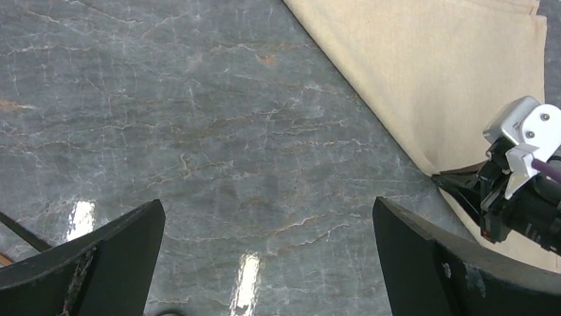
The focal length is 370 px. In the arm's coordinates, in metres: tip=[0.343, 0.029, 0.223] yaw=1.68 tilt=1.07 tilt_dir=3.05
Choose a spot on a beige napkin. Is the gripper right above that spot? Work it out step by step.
Beige napkin: pixel (435, 54)
Spot straight below the gripper: (190, 215)
Gap right in the image ≈ 0.303 m
Gap up in the image ≈ 0.205 m
Image right, in the arm's axes = (cos(yaw), sin(yaw)) = (cos(1.68), sin(1.68)) = (-0.109, 0.994)
Image up, in the arm's axes = (-sin(yaw), cos(yaw)) = (-0.994, -0.109)
Move = gap right · image right + gap up · image up = 0.303 · (-0.109, 0.994) + 0.205 · (-0.994, -0.109) = (-0.237, 0.279) m
Goal = tip + move = (0.343, 0.029) + (-0.237, 0.279) = (0.106, 0.308) m
Distance to move = √((-0.237)² + 0.279²) = 0.366 m
Lined up (within 0.02 m)? 0.366 ≥ 0.02, so no
